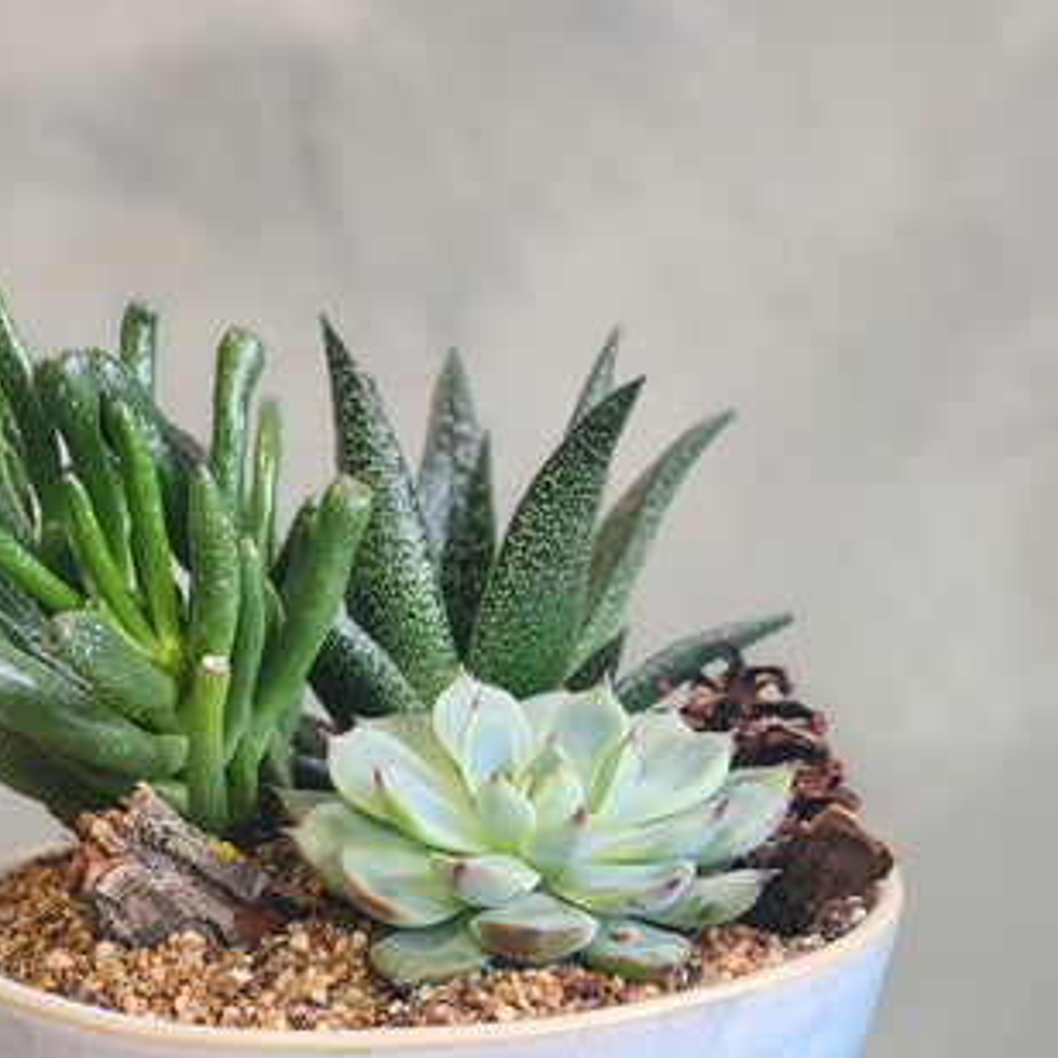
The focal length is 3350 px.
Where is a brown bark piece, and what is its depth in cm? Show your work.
Pixel: (173, 877)
Endpoints: (77, 850), (297, 915)
Span in the image = sqrt((297 - 77)**2 + (915 - 850)**2) = 229 px
Actual span ~ 4.4 cm
Depth = focal length * actual span / span in the image = 3350 * 4.4 / 229 = 64.4 cm
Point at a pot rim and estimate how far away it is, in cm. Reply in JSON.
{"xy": [376, 1035], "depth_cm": 59.3}
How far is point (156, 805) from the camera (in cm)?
64.8
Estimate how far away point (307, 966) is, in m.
0.641
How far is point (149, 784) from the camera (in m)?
0.655
